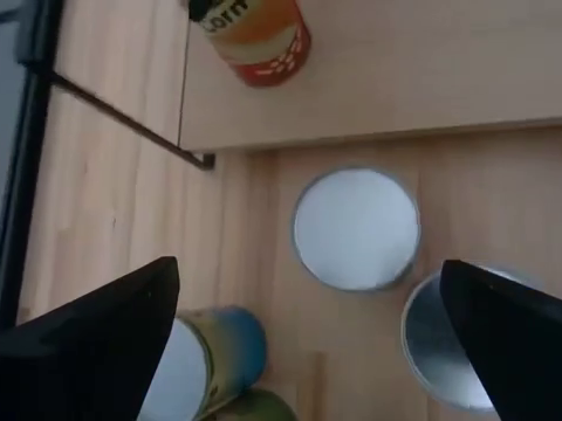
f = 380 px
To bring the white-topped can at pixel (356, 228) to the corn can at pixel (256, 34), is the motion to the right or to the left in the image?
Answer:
left
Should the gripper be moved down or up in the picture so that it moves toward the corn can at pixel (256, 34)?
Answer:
up
